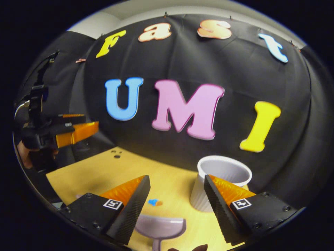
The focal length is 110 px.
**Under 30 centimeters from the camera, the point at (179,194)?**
no

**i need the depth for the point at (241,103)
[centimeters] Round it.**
45 centimeters

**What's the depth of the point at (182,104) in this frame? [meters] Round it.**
0.57 meters

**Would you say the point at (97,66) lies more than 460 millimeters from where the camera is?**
yes

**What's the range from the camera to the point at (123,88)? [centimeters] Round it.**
66 centimeters

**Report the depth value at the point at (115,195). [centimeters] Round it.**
8 centimeters

